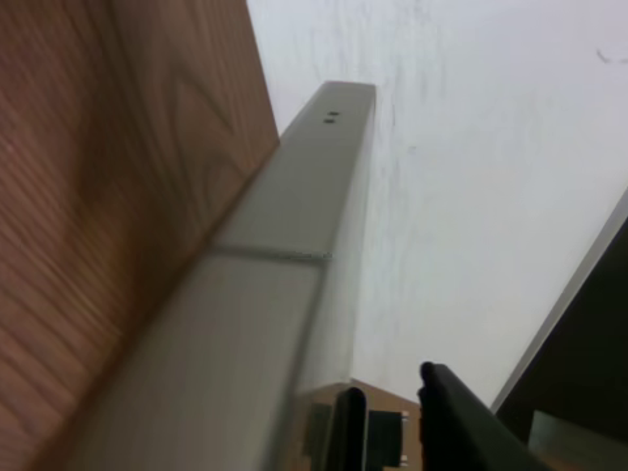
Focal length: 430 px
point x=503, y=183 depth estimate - 0.405 m.
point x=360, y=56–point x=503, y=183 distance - 0.184 m.
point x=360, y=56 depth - 0.371 m.
